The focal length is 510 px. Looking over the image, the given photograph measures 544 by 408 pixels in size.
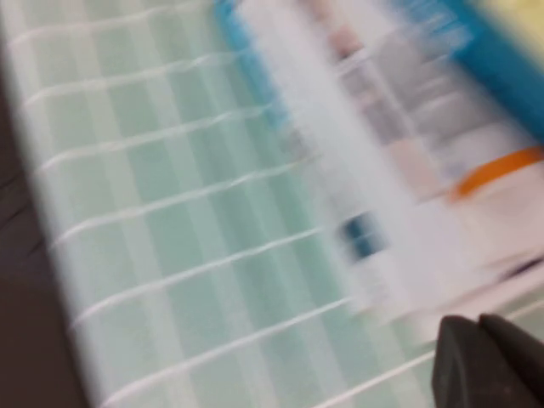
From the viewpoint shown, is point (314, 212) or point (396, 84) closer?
point (396, 84)

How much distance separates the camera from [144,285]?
26.7 centimetres

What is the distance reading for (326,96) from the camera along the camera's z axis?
0.234 metres

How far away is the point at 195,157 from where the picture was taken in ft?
0.981

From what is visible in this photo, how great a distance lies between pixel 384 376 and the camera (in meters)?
0.266

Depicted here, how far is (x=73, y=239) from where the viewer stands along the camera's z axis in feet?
0.892

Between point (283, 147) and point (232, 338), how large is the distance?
117 millimetres

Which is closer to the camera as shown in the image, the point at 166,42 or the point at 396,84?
the point at 396,84

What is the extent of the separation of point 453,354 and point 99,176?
0.231m

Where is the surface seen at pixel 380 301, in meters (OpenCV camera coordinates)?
(0.051, 0.040, 0.227)

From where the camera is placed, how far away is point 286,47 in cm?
24.8

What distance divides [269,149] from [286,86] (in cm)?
5.6

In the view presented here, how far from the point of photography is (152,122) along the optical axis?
11.94 inches

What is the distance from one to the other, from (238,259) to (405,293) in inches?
3.84

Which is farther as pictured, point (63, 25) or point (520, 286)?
point (63, 25)

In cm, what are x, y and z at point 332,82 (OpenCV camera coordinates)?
(3.1, -5.8, 23.3)

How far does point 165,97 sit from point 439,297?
0.196 meters

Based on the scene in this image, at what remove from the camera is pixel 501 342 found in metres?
0.098

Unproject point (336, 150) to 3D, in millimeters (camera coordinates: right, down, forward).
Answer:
(33, -27, 237)

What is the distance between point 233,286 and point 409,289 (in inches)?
3.83

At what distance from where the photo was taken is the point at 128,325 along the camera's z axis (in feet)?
0.848
